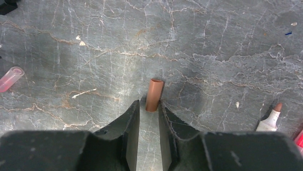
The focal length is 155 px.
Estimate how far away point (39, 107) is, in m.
0.19
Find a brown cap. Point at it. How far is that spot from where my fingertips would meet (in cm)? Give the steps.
Where the fingertips would meet: pixel (148, 103), depth ≈ 15.0 cm
Brown cap: pixel (155, 93), depth ≈ 14.7 cm
Ahead = object depth - fingertip depth = 14.7 - 15.0 = -0.3 cm
Right of the fingertips ≈ 0.6 cm
Down from the fingertips ≈ -1.0 cm
Distance = √(ahead² + right² + down²) = √((-0.3)² + 0.6² + (-1.0)²) = 1.2 cm
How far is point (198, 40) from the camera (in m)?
0.14
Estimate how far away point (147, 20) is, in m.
0.14
